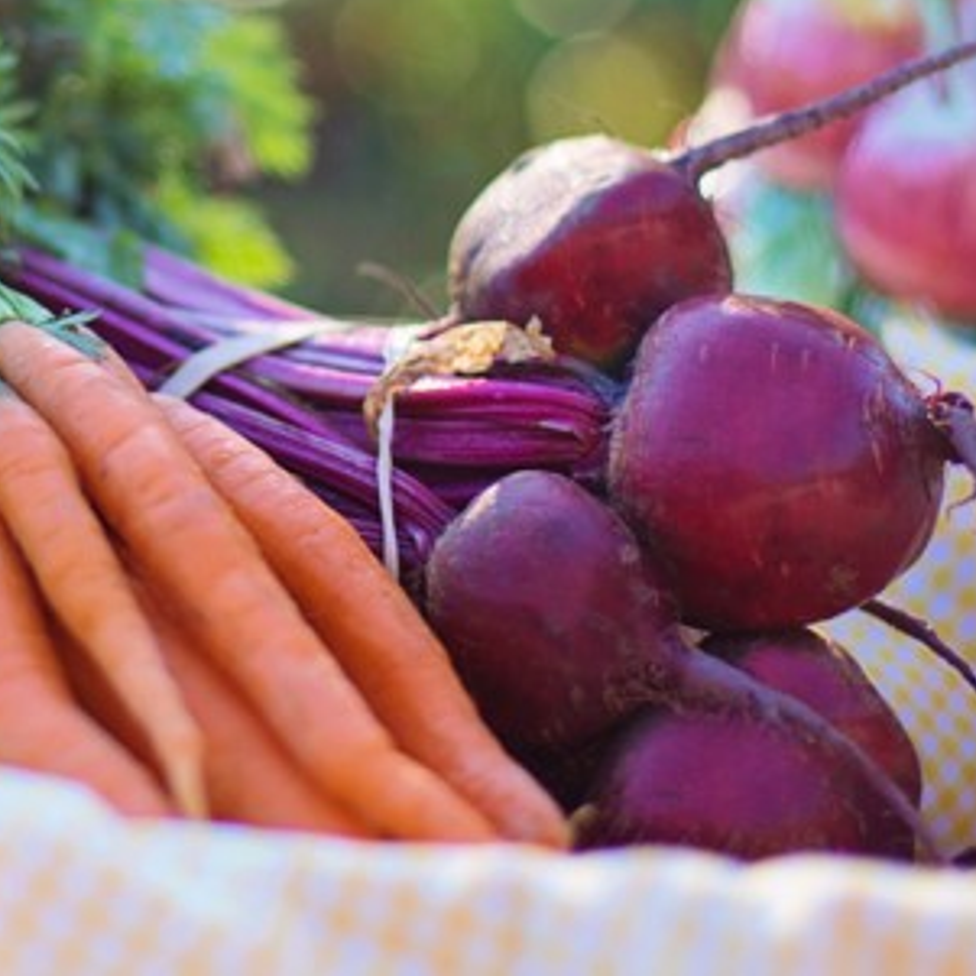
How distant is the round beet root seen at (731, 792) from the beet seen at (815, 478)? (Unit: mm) 66 mm.
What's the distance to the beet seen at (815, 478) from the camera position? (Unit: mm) 650 mm.
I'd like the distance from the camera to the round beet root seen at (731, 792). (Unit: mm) 630 mm.
